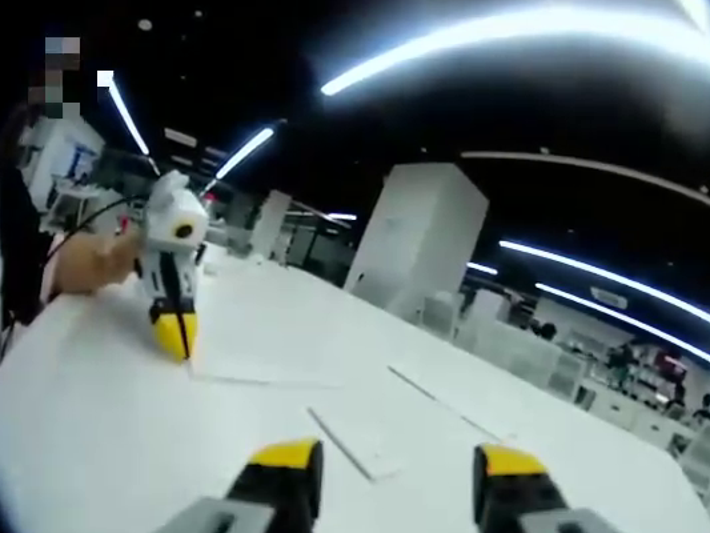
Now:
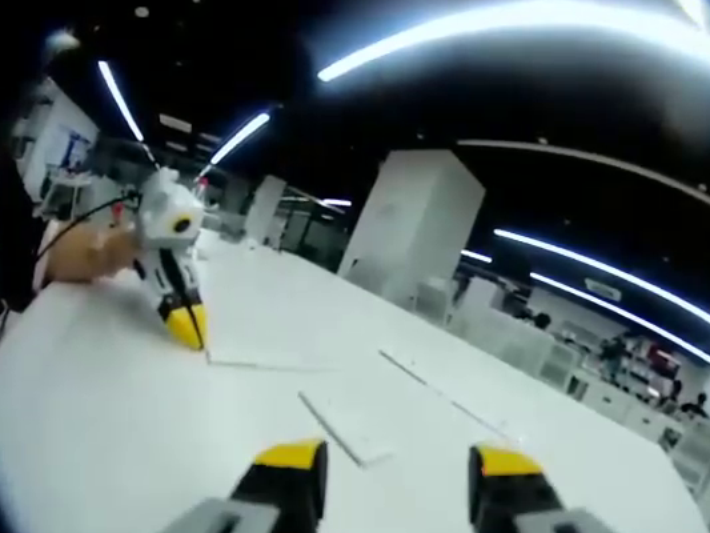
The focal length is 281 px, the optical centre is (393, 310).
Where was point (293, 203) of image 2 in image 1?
[299, 217]
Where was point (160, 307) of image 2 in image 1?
moved
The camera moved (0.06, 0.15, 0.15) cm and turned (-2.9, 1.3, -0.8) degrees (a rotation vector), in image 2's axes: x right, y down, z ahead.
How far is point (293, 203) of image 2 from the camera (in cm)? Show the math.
Match in image 1: (299, 217)
Lens distortion: too large to triangulate
Estimated depth ≈ 532.0 cm
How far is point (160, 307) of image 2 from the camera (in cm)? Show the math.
Match in image 1: it moved, so can't triangulate
Estimated depth ≈ 23.8 cm
